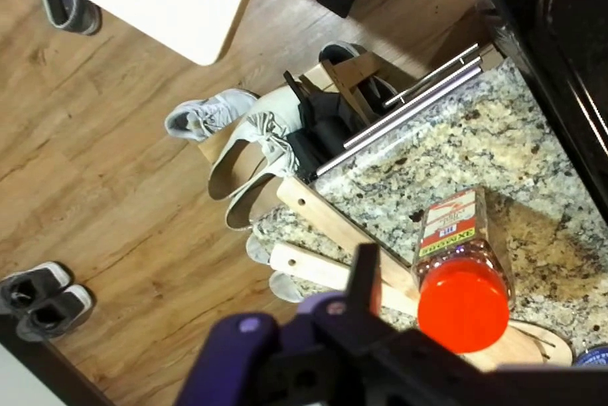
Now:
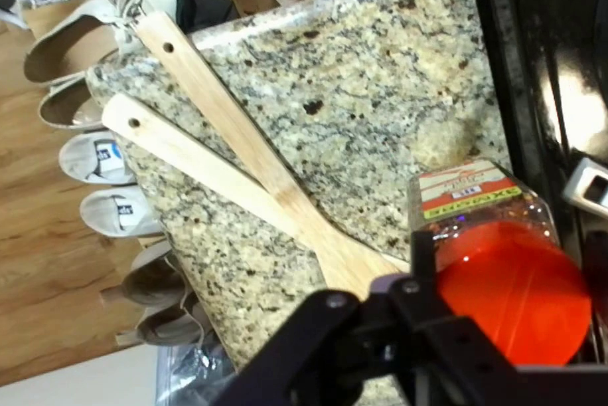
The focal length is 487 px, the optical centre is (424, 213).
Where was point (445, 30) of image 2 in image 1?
[511, 126]
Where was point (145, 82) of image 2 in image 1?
[291, 228]
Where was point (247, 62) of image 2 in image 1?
[359, 195]
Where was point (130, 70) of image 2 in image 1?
[280, 222]
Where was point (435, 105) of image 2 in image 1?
[519, 189]
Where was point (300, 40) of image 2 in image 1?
[393, 168]
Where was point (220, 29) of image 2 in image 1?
[333, 175]
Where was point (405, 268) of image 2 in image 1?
[527, 327]
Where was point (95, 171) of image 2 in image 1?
hidden
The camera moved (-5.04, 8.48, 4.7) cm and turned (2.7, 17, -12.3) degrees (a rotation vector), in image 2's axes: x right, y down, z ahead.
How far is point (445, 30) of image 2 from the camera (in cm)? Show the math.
Match in image 1: (511, 126)
Lens distortion: small
With the camera's turn undone = (511, 126) rotated by (-2.7, -17, 12.3) degrees = (380, 155)
Disparity in y = 155 − 30 = 125 px
Pixels from centre = 155 − 213 = -58 px
Depth = (focal length × move down − pixels from centre × move ahead) ÷ disparity = (487 × 8.48 − (-58) × 4.7) ÷ 125 = (4129.76 − (-272.6)) ÷ 125 = 4402.36 ÷ 125 = 35.2 cm
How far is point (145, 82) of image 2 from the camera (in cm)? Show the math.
Match in image 1: (291, 228)
Lens distortion: small
With the camera's turn undone = (291, 228) rotated by (-2.7, -17, 12.3) degrees = (114, 205)
Disparity in y = 205 − 82 = 123 px
Pixels from centre = 205 − 213 = -8 px
Depth = (focal length × move down − pixels from centre × move ahead) ÷ disparity = (487 × 8.48 − (-8) × 4.7) ÷ 123 = (4129.76 − (-37.6)) ÷ 123 = 4167.36 ÷ 123 = 33.9 cm
